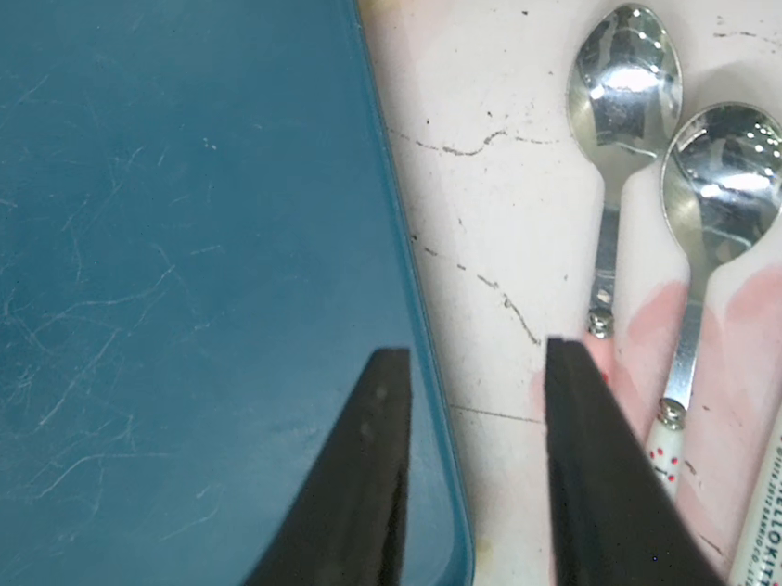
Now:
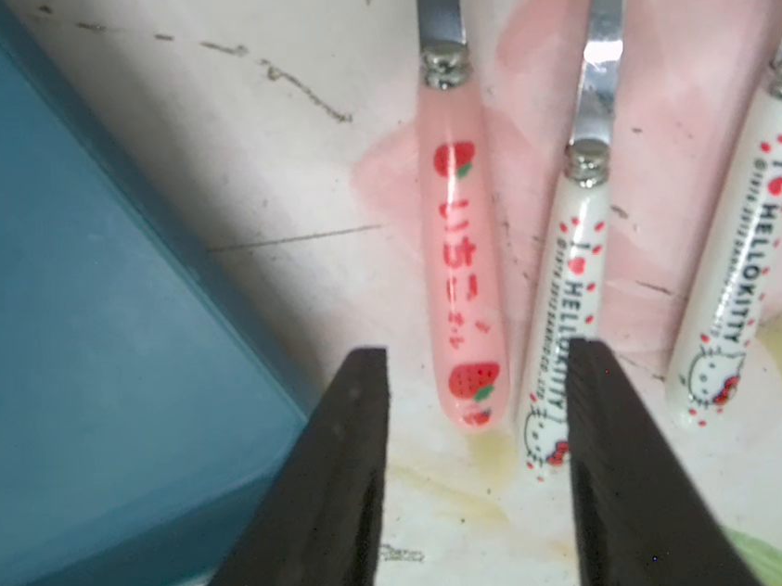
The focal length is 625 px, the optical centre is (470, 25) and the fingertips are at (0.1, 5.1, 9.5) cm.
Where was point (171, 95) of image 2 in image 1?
[453, 299]
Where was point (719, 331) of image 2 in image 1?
[751, 584]
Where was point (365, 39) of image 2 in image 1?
[559, 298]
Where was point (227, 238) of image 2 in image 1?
[453, 399]
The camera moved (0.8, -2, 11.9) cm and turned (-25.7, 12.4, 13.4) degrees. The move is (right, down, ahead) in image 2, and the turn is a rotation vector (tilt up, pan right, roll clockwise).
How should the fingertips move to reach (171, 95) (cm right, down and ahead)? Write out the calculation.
Match in image 1: (453, 299)
Lens distortion: small
Corrected for the turn = (453, 299) rotated by (25.7, -12.4, -13.4) degrees = (350, 19)
Disparity in x = 350 − 171 = 179 px
Pixels from centre = 350 − 470 = -120 px
Depth = (focal length × move right − pixels from centre × move ahead) ÷ disparity = (625 × 0.8 − (-120) × 11.9) ÷ 179 = (500 − (-1428)) ÷ 179 = 1928 ÷ 179 = 10.8 cm
Right of the camera = (x − centre x) × depth ÷ focal length = (171 − 470) × 10.8 ÷ 625 = -5.2 cm
Down from the camera = (y − centre y) × depth ÷ focal length = (95 − 25) × 10.8 ÷ 625 = 1.2 cm
From the fingertips = (right, down, depth) − fingertips = (-5.2, 1.2, 10.8) − (0.1, 5.1, 9.5) = (-5.3, -3.9, 1.3) cm
Between the fingers? no
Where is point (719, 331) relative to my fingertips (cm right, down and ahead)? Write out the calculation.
Match in image 1: (751, 584)
Lens distortion: small, but non-square pixels can throw off triangulation
Depth ≈ 13.0 cm
Right of the camera ≈ 5.2 cm
Down from the camera ≈ 6.0 cm
From the fingertips = (right, down, depth) − fingertips = (5.2, 6.0, 13.0) − (0.1, 5.1, 9.5) = (5.1, 0.9, 3.5) cm
Between the fingers? no
